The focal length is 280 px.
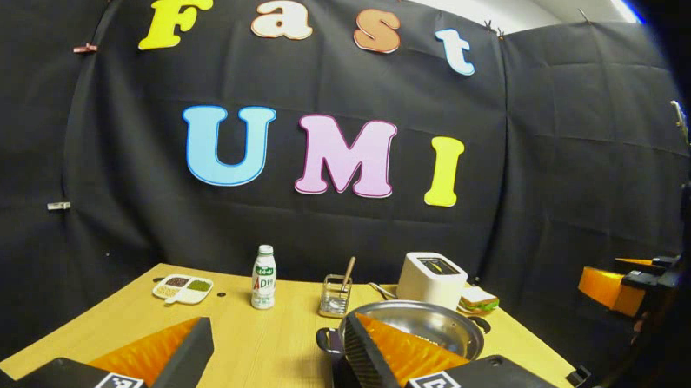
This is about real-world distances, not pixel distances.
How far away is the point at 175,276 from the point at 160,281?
2.15 inches

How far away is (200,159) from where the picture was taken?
85.9 cm

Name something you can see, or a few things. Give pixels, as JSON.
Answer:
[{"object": "pot", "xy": [441, 322]}]

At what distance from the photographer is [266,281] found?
67.5 centimetres

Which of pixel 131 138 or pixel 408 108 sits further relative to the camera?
pixel 408 108

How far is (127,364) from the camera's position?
0.062 m

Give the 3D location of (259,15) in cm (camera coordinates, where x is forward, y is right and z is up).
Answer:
(86.1, -28.9, 82.2)

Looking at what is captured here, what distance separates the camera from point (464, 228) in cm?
110.6

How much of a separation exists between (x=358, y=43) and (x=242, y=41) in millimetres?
454

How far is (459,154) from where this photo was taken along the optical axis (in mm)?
1074

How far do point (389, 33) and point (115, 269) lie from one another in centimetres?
156.0

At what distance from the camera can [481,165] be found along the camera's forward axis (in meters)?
1.097

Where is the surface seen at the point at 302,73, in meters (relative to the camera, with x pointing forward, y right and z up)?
(0.931, -0.138, 0.507)

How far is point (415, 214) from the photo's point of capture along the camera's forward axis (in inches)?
41.20

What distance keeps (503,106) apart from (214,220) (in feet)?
4.493

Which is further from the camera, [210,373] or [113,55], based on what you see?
[113,55]

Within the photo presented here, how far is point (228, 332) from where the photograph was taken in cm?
53.3
